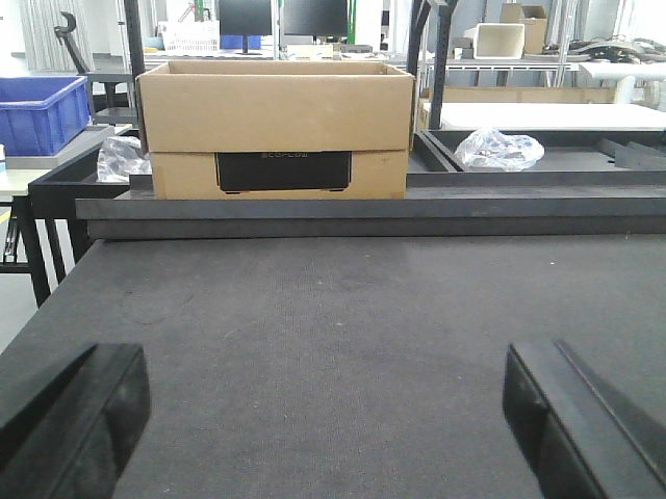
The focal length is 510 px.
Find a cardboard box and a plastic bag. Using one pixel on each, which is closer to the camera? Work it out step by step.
Cardboard box: at (304, 124), depth: about 87.5 cm
Plastic bag: at (486, 148), depth: about 166.2 cm
Comparison: 87.5 < 166.2
Closer: cardboard box
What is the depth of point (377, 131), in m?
0.902
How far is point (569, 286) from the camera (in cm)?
79.4
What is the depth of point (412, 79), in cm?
85.4
